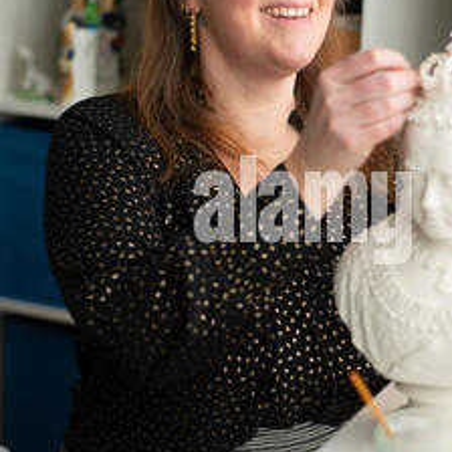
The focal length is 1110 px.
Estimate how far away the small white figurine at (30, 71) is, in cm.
217.4
